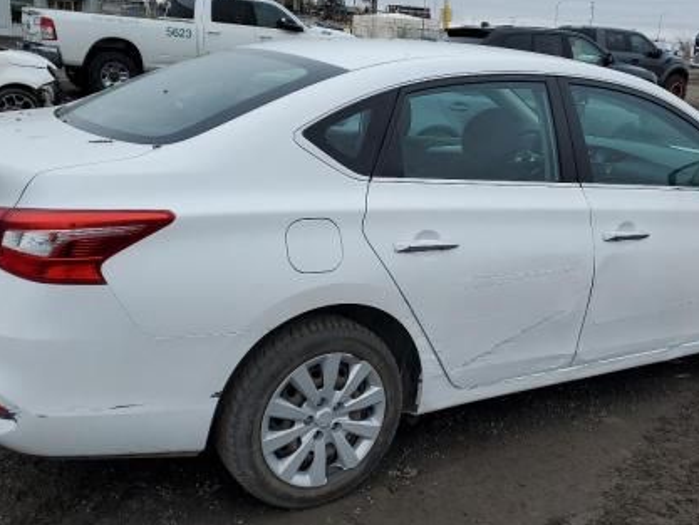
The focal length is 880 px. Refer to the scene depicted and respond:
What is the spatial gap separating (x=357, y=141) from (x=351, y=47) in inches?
29.2

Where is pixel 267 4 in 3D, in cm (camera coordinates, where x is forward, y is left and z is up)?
(1560, 144, 455)

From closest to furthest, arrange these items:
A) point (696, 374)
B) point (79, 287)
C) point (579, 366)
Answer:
point (79, 287) → point (579, 366) → point (696, 374)

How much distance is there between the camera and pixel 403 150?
3.25 meters

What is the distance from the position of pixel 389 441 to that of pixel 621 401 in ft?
4.87

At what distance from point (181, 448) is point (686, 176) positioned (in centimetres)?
260

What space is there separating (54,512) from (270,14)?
13.5 metres

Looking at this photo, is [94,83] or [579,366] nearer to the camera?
[579,366]

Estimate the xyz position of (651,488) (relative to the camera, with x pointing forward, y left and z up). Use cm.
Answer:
(348, -121, -91)

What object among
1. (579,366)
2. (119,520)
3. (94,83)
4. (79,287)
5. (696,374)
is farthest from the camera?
(94,83)

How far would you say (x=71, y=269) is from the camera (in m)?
2.66

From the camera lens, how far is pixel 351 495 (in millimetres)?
3346

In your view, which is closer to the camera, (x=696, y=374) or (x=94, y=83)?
(x=696, y=374)

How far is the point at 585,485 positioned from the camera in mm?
3489

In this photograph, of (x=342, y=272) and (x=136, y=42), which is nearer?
(x=342, y=272)

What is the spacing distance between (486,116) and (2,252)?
73.8 inches

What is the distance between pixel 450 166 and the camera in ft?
11.1

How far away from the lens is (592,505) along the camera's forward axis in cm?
335

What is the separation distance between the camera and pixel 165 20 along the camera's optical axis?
15000 mm

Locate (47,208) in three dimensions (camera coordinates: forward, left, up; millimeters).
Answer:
(2683, 898, 160)

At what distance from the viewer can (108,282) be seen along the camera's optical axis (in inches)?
105

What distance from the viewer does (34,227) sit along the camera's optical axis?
8.73 feet

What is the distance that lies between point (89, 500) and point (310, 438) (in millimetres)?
840
